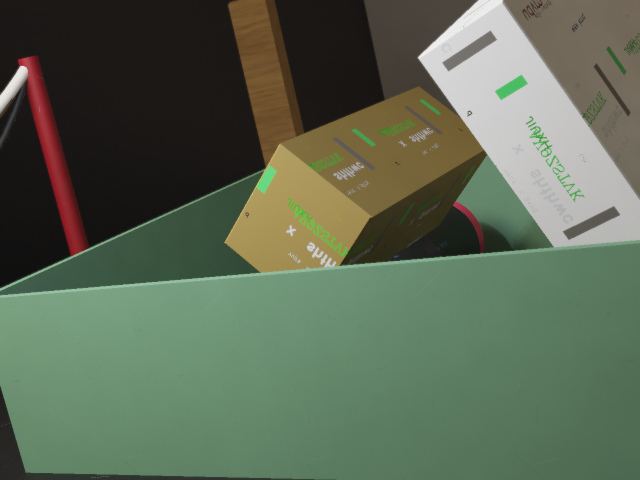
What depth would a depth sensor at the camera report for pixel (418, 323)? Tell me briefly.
Somewhere near 23 in.
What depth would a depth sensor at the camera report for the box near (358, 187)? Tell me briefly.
Somewhere near 25 in.
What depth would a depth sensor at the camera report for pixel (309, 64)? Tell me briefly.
Somewhere near 194 in.
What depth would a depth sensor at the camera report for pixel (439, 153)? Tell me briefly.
Somewhere near 29 in.
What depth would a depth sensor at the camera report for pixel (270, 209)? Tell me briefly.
Somewhere near 26 in.
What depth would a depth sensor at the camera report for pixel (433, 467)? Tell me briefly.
Somewhere near 24 in.
